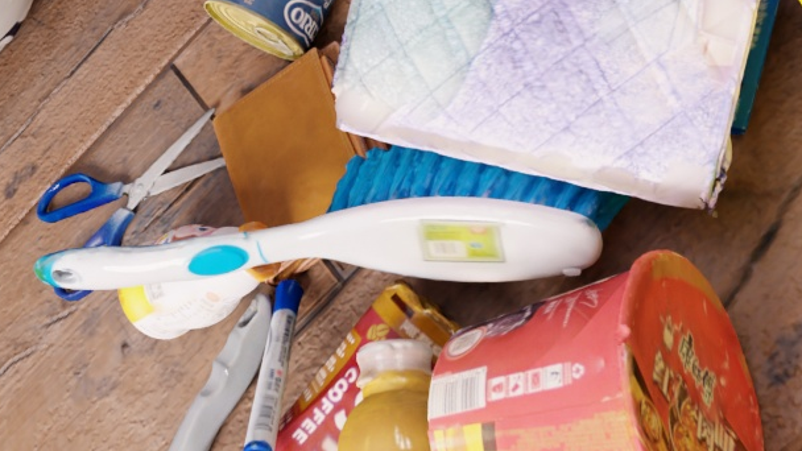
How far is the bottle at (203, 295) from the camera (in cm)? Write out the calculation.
Opposite edges: (129, 322), (253, 273)
True span parallel to the image plane ≈ 8.1 cm
Span in the image = √((253 - 129)² + (322 - 273)²) = 133 px
Focal length ≈ 1210 px
Distance from the camera = focal length × true span / span in the image = 1210 × 8.1 / 133 = 73.7 cm
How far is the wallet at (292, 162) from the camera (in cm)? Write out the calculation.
Opposite edges: (258, 86), (315, 264)
True span parallel to the image plane ≈ 11.7 cm
Span in the image = √((315 - 258)² + (264 - 86)²) = 187 px
Distance from the camera = focal length × true span / span in the image = 1210 × 11.7 / 187 = 75.7 cm
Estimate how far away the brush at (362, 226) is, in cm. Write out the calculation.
Opposite edges: (43, 256), (603, 245)
True span parallel to the image plane ≈ 30.4 cm
Span in the image = √((603 - 43)² + (256 - 245)²) = 560 px
Distance from the camera = focal length × true span / span in the image = 1210 × 30.4 / 560 = 65.7 cm
